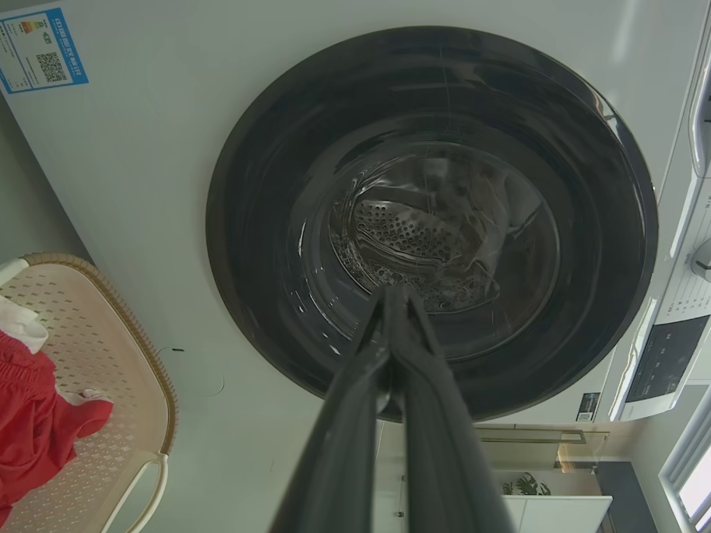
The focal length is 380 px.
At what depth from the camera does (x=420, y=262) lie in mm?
500

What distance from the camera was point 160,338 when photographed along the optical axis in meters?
0.573

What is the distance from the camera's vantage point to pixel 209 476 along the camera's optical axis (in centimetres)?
80.2

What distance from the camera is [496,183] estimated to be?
39.2 centimetres

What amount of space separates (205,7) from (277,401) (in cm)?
50.4

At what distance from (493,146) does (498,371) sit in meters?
0.284

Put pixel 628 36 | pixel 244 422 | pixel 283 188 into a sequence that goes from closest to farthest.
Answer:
pixel 628 36 → pixel 283 188 → pixel 244 422

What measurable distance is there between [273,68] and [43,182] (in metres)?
0.378

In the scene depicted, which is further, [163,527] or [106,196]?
[163,527]

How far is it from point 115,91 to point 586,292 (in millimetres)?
541

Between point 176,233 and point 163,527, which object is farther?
point 163,527

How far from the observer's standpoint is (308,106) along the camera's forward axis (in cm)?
36.9

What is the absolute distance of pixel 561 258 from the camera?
0.391m

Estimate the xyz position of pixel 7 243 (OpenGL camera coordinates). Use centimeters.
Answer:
(-41.6, 2.7, -47.6)

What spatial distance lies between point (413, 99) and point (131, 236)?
382 millimetres

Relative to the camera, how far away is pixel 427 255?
49.4 cm

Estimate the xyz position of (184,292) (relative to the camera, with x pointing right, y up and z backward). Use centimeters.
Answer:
(-22.6, -3.6, -52.1)

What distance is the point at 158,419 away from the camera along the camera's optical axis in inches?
19.63

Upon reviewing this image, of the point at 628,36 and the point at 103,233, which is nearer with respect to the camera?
the point at 628,36

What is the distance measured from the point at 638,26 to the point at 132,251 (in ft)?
1.917

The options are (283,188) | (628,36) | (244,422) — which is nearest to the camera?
(628,36)

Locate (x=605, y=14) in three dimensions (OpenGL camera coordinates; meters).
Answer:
(0.201, 0.205, -0.293)

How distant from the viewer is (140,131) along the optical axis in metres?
0.432
